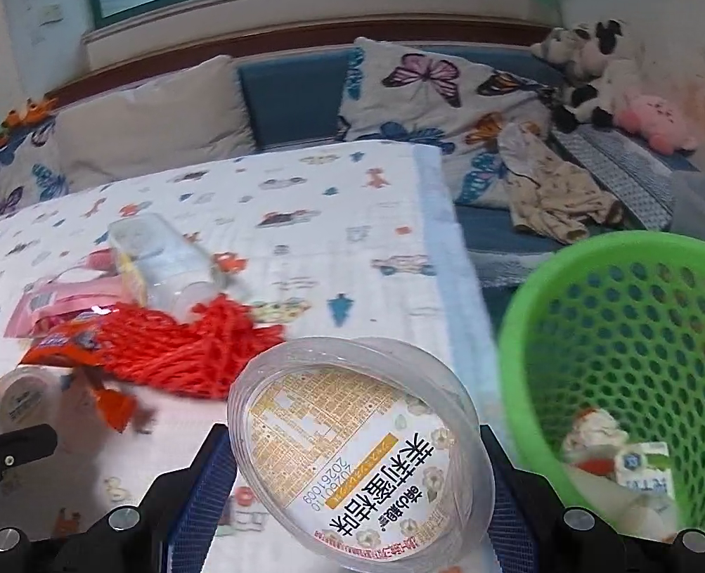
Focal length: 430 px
### Which one is deeper in the image, the spot at pixel 239,310 or the spot at pixel 492,166?
spot at pixel 492,166

### i need the depth for the spot at pixel 379,80
Answer in centimetres. Just the number.
107.0

### Is the spot at pixel 637,453 or the spot at pixel 212,457 the nearer one?
spot at pixel 212,457

### What's the range from the camera to the spot at pixel 479,368? Answer in centimetres. Just the number.
24.5

### Less than 100 cm between the lens and the spot at pixel 433,195? Write 1 for yes and 0 for no.
1

### How much is the distance from the spot at pixel 379,80 to the spot at pixel 212,457? Answer in centimetres. Just the number.
114.5

